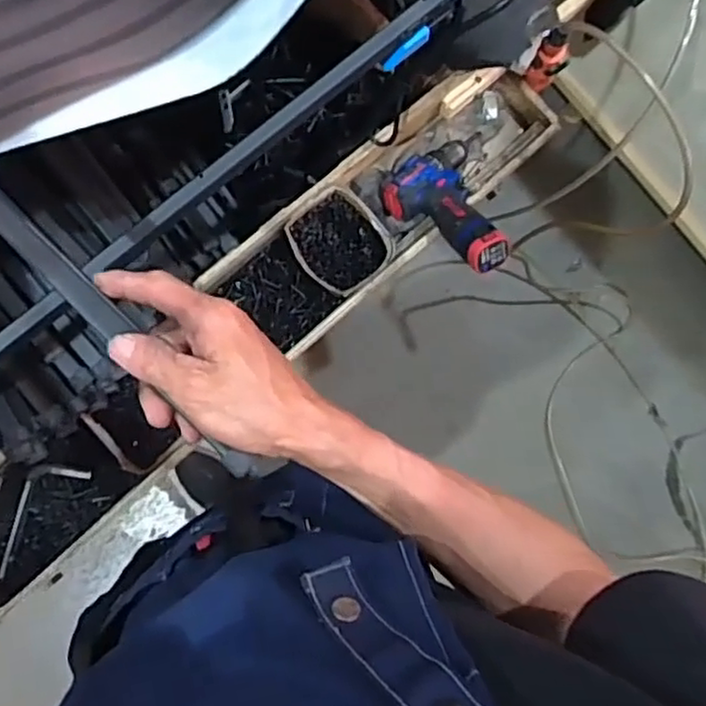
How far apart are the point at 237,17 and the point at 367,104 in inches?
13.40

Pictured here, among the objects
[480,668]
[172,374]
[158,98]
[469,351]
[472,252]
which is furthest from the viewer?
[469,351]

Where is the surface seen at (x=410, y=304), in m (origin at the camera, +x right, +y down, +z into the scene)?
(0.129, -0.114, 1.541)

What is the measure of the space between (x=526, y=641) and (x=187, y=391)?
0.702 ft

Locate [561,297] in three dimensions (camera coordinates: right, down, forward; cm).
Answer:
(48.2, -13.5, 160.2)

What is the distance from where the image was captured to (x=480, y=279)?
1.517 meters

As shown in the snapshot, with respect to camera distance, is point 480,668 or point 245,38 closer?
point 480,668

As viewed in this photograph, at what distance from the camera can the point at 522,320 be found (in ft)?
5.043

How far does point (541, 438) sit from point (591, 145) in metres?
0.674

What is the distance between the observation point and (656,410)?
163.2 cm

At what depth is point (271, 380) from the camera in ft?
1.318

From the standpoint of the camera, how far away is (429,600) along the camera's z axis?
1.216ft

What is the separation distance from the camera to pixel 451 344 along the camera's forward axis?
5.063 ft

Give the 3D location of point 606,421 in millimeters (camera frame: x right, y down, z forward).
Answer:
(596, 151, 1663)

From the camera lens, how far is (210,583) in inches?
17.29

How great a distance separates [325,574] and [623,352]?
4.582ft

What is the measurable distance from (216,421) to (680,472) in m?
1.511

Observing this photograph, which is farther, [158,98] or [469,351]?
[469,351]

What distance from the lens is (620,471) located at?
1.673m

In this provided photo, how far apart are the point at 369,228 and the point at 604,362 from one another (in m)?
0.974

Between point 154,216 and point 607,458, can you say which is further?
point 607,458

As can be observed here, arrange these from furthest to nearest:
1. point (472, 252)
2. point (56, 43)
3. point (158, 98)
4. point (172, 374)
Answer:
point (472, 252)
point (56, 43)
point (158, 98)
point (172, 374)

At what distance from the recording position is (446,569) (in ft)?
1.500
